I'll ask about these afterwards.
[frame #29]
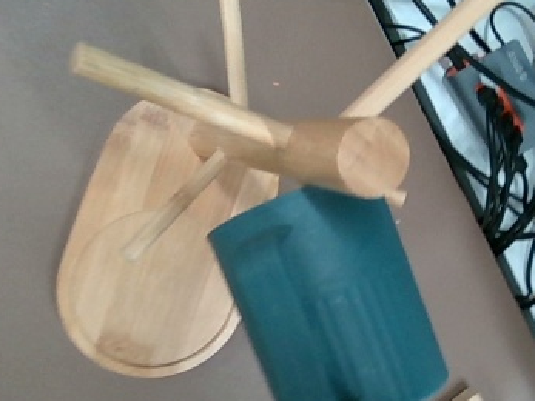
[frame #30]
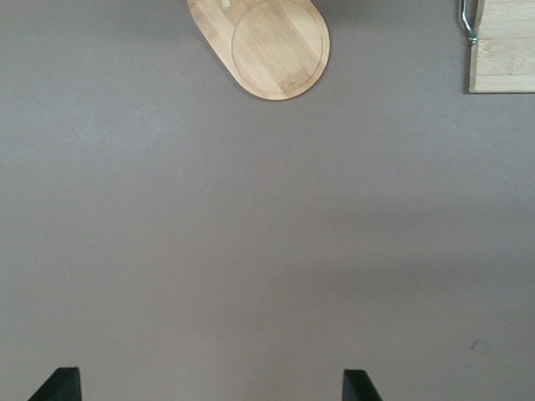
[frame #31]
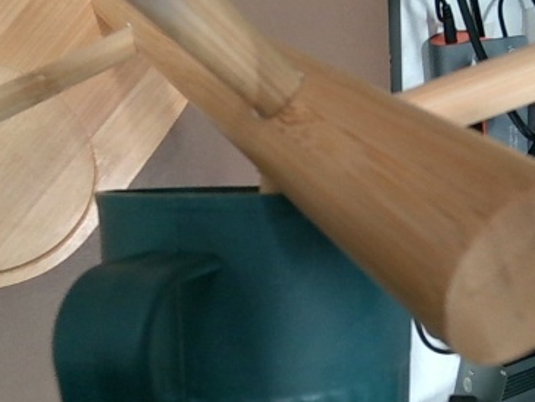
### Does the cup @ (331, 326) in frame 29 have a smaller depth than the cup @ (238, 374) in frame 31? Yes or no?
no

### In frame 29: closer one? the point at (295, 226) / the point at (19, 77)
the point at (295, 226)

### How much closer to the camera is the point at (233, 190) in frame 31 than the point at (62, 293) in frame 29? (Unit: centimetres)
32.2 cm

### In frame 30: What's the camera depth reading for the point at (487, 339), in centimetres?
65.8 cm

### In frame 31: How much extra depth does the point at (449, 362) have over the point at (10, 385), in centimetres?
19.7 cm

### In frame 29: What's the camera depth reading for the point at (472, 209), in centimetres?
53.2 cm

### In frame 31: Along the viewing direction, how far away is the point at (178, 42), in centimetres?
8.5 cm

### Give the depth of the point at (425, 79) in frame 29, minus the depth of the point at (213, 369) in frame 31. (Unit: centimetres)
41.0 cm

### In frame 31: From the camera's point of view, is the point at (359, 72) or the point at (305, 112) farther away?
the point at (359, 72)

